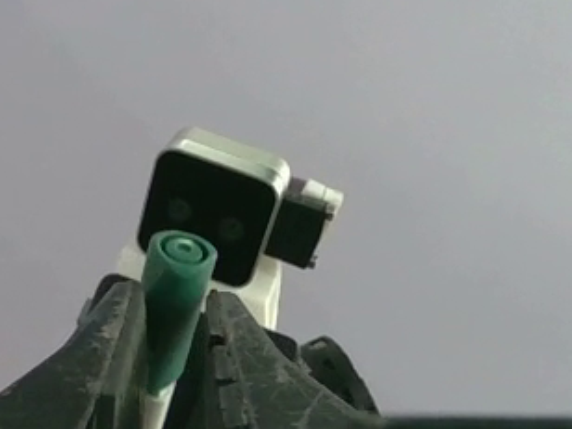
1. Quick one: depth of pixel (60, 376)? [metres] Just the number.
0.098
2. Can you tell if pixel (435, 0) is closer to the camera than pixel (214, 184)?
no
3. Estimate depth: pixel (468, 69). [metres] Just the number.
0.810
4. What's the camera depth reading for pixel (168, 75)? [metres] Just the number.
0.796
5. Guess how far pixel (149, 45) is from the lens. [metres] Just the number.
0.802
